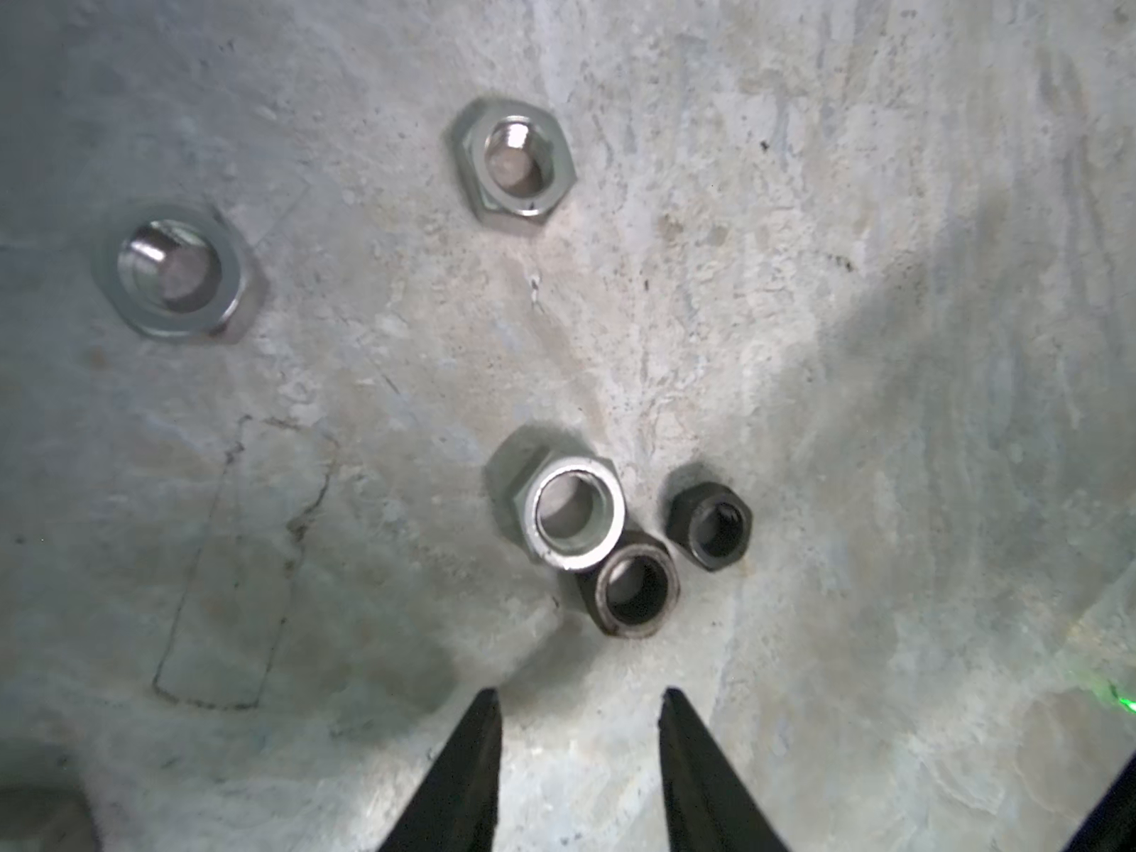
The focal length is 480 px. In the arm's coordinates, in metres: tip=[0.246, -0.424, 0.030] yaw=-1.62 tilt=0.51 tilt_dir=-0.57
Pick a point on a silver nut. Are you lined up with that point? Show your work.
Silver nut: pixel (576, 513)
Where the gripper would land: (553, 661)
Gap right in the image: about 0.006 m
Gap up in the image: about 0.033 m
Image right, in the arm's axes = (cos(yaw), sin(yaw)) = (cos(-1.62), sin(-1.62)) = (-0.049, -0.999)
Image up, in the arm's axes = (-sin(yaw), cos(yaw)) = (0.999, -0.049)
Move = gap right * image right + gap up * image up = 0.006 * (-0.049, -0.999) + 0.033 * (0.999, -0.049) = (0.033, -0.008) m
Target = tip + move = (0.246, -0.424) + (0.033, -0.008) = (0.279, -0.432) m
Distance to move = sqrt(0.033^2 + (-0.008)^2) = 0.034 m
Lined up (within 0.02 m)? 0.034 >= 0.02, so no
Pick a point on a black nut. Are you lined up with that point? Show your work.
Black nut: pixel (635, 586)
Where the gripper would land: (553, 661)
Gap right in the image: about 0.020 m
Gap up in the image: about 0.017 m
Image right, in the arm's axes = (cos(yaw), sin(yaw)) = (cos(-1.62), sin(-1.62)) = (-0.049, -0.999)
Image up, in the arm's axes = (-sin(yaw), cos(yaw)) = (0.999, -0.049)
Move = gap right * image right + gap up * image up = 0.020 * (-0.049, -0.999) + 0.017 * (0.999, -0.049) = (0.016, -0.021) m
Target = tip + move = (0.246, -0.424) + (0.016, -0.021) = (0.262, -0.445) m
Distance to move = sqrt(0.016^2 + (-0.021)^2) = 0.026 m
Lined up (within 0.02 m)? 0.026 >= 0.02, so no
